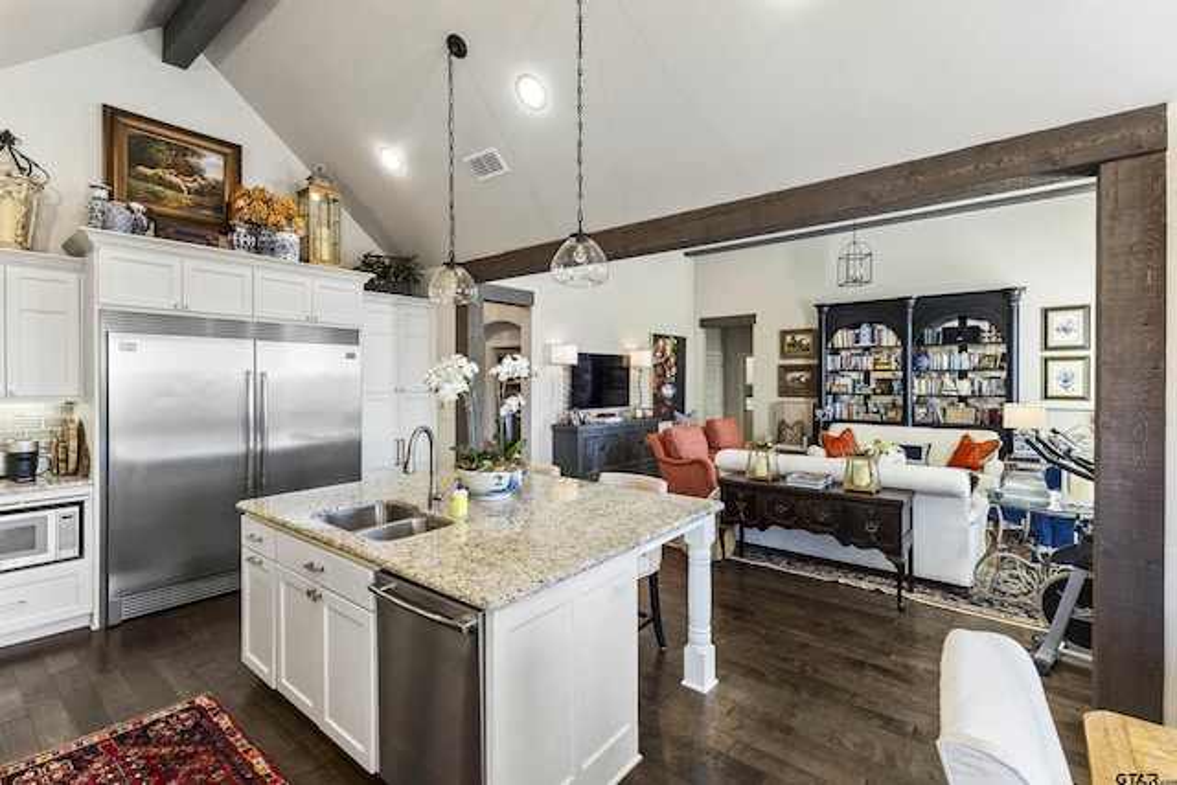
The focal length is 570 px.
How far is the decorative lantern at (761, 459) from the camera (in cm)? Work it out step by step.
Edges: (761, 441), (761, 481)
Actual span: about 31.2 cm
Span in the image = 481 - 441 = 40 px
Distance = focal length * actual span / span in the image = 570 * 31.2 / 40 = 444.6 cm
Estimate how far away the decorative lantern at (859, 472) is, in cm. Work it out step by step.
Edges: (861, 450), (861, 493)
Actual span: about 30.2 cm
Span in the image = 493 - 450 = 43 px
Distance = focal length * actual span / span in the image = 570 * 30.2 / 43 = 400.3 cm
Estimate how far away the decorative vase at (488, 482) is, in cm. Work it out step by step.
Edges: (459, 480), (525, 478)
Actual span: about 33.1 cm
Span in the image = sqrt((525 - 459)^2 + (480 - 478)^2) = 66 px
Distance = focal length * actual span / span in the image = 570 * 33.1 / 66 = 285.9 cm
